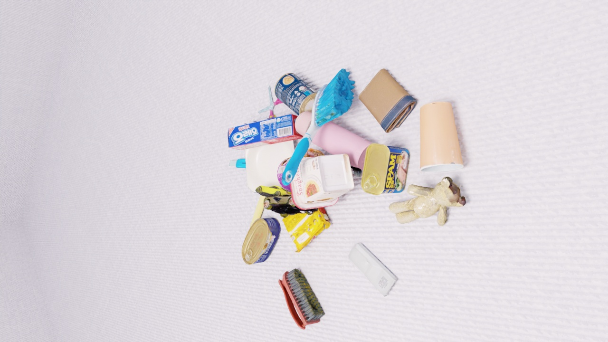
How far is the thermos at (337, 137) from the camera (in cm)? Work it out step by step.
Edges: (295, 119), (365, 155)
Physical size parallel to the image plane ≈ 17.8 cm
Size in the image = √((365 - 295)² + (155 - 119)²) = 79 px
Focal length ≈ 440 px
Distance from the camera = focal length · physical size / size in the image = 440 · 17.8 / 79 = 99.1 cm
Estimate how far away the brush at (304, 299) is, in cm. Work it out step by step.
Edges: (286, 271), (312, 323)
Physical size parallel to the image plane ≈ 14.6 cm
Size in the image = √((312 - 286)² + (323 - 271)²) = 58 px
Distance from the camera = focal length · physical size / size in the image = 440 · 14.6 / 58 = 110.8 cm
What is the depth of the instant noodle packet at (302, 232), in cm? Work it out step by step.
Edges: (288, 233), (328, 216)
Physical size parallel to the image plane ≈ 10.8 cm
Size in the image = √((328 - 288)² + (233 - 216)²) = 43 px
Distance from the camera = focal length · physical size / size in the image = 440 · 10.8 / 43 = 110.5 cm
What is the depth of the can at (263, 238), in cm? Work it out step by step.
Edges: (271, 217), (249, 264)
Physical size parallel to the image plane ≈ 14.2 cm
Size in the image = √((271 - 249)² + (264 - 217)²) = 52 px
Distance from the camera = focal length · physical size / size in the image = 440 · 14.2 / 52 = 120.2 cm
